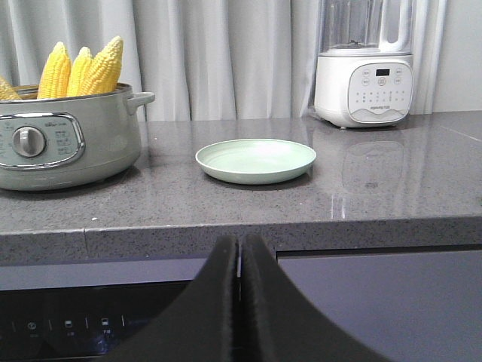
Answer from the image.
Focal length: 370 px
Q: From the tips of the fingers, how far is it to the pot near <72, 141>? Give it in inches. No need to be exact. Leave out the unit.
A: 18
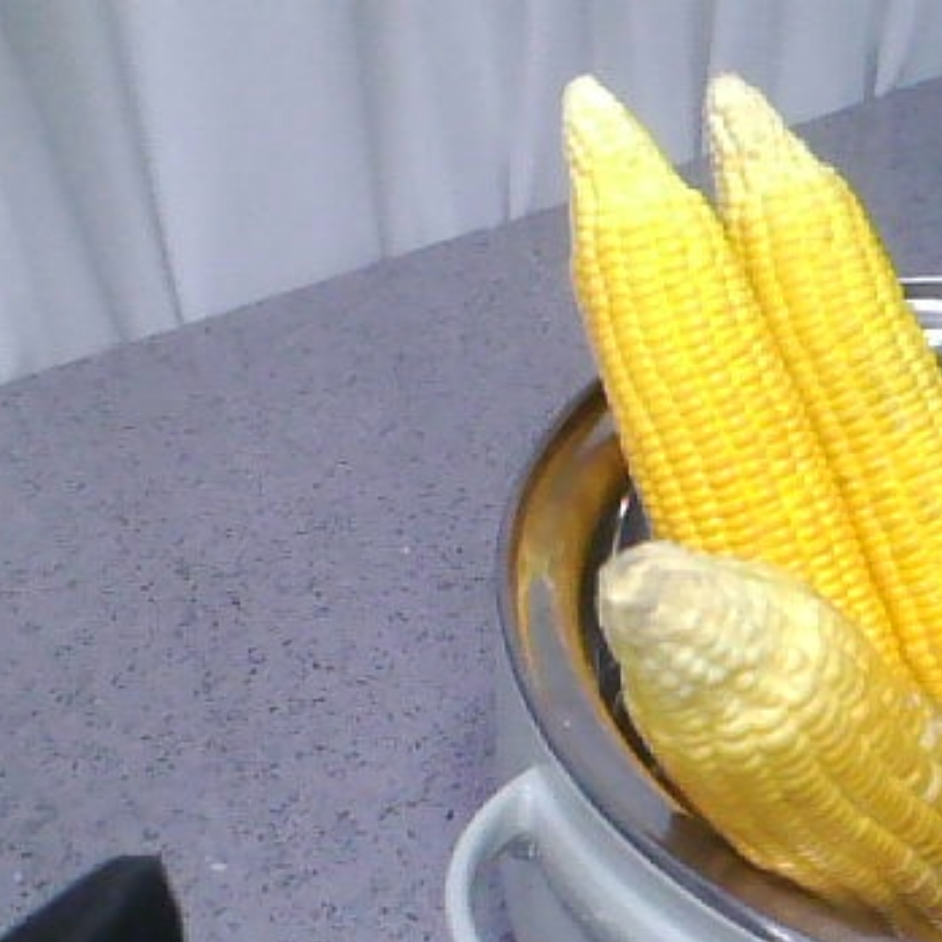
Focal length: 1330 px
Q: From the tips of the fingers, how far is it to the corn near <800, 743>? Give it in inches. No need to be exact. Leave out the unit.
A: 4
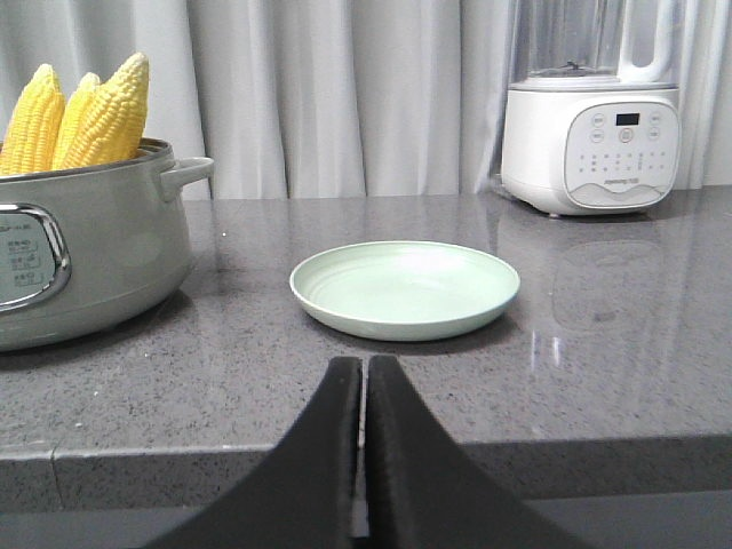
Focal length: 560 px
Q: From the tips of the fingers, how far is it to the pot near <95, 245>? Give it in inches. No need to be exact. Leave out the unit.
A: 14
